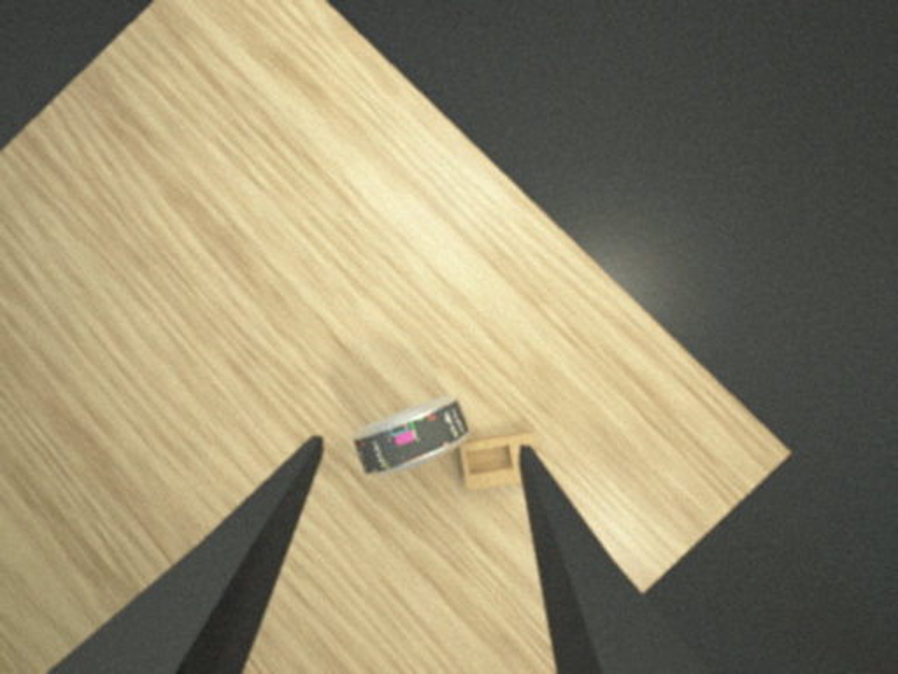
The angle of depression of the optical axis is 84 deg.
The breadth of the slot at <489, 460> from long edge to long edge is 1.9 centimetres.
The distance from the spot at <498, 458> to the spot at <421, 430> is 10.3 centimetres.
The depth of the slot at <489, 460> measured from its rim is 1.1 centimetres.
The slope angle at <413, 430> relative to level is 14 deg.
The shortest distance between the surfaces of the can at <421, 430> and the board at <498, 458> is 0.7 centimetres.
